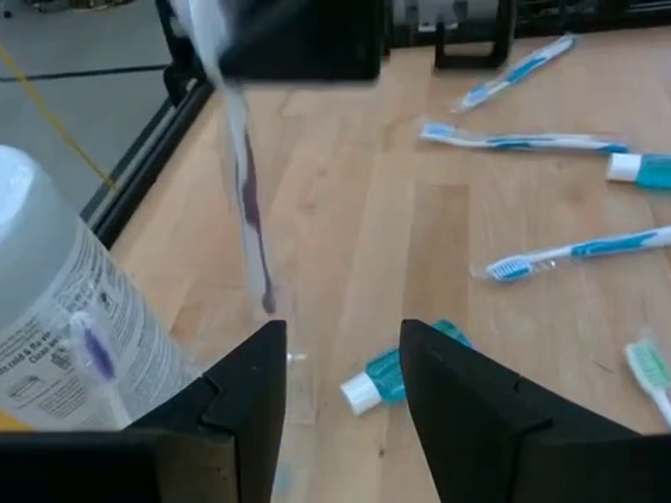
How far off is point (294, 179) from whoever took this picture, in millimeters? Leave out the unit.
479
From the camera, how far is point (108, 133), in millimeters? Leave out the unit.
2292
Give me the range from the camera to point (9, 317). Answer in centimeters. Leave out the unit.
15.7
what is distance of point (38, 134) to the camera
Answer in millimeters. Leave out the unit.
2412
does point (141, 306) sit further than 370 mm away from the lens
No.
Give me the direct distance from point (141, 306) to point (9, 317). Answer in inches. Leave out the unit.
3.2
